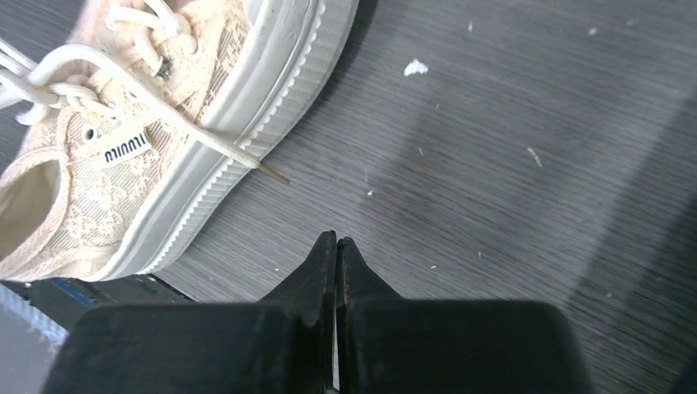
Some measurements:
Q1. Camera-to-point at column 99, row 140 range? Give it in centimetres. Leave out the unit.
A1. 15.2

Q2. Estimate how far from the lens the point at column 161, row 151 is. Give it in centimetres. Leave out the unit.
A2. 14.5

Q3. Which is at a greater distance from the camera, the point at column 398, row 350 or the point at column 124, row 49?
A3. point at column 124, row 49

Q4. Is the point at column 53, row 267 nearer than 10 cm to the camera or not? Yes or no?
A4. no

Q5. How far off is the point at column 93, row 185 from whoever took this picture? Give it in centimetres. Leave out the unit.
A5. 15.4

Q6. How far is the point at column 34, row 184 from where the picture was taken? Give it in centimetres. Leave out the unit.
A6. 16.2

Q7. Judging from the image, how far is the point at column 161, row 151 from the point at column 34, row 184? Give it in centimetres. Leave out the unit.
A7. 7.2

